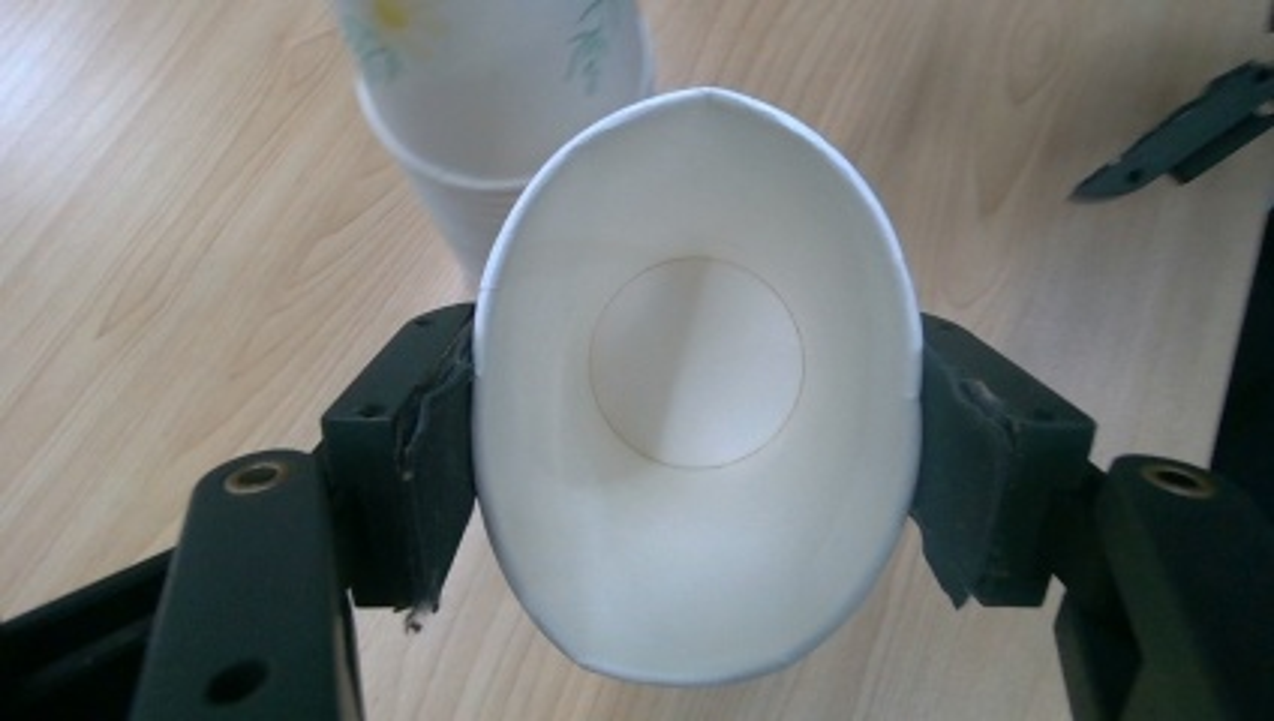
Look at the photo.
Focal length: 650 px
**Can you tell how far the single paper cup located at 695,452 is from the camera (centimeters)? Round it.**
I'd estimate 11 cm.

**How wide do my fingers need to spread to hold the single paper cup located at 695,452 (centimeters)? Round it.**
About 6 cm.

